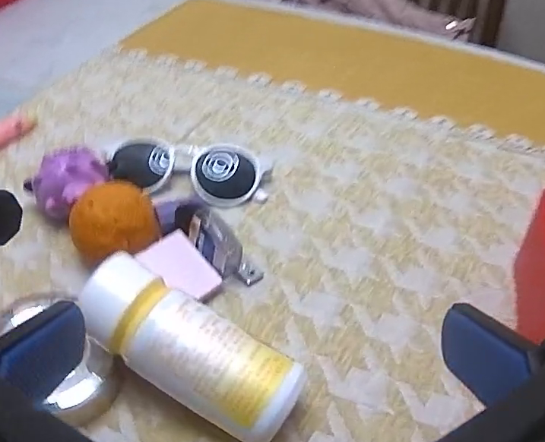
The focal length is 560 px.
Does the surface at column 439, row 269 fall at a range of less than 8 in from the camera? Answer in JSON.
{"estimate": false}
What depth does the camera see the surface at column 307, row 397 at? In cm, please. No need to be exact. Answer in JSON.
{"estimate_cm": 28}
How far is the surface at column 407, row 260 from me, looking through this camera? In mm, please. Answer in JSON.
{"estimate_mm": 360}
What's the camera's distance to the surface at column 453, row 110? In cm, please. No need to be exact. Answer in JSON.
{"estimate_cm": 50}
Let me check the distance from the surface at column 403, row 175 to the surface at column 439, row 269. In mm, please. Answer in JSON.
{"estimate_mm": 99}
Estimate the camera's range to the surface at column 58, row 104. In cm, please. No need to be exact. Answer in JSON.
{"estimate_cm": 50}
